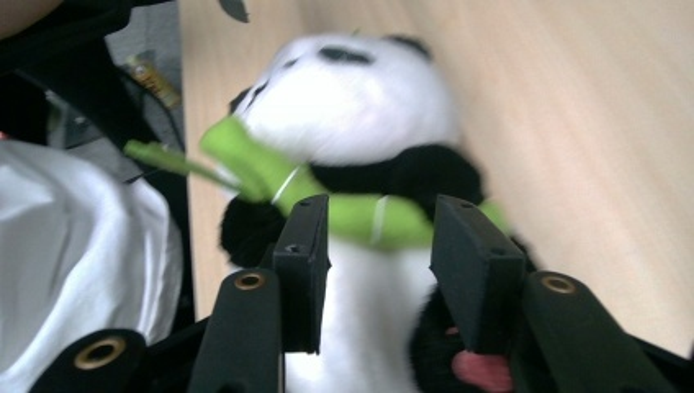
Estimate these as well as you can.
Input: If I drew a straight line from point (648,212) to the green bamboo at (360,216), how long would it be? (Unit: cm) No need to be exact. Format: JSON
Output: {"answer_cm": 20}
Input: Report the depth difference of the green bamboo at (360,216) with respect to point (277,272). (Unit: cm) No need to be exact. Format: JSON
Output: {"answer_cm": 6}
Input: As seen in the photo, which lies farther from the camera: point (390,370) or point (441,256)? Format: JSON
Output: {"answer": "point (390,370)"}
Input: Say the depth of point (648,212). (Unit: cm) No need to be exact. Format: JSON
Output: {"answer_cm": 22}
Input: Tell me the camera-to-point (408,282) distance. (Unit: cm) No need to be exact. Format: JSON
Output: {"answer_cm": 23}
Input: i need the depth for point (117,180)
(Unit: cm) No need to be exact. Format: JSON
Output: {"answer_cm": 38}
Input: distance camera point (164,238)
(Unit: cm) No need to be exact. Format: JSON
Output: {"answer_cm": 35}
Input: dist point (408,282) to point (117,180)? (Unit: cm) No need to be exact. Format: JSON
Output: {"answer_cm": 34}
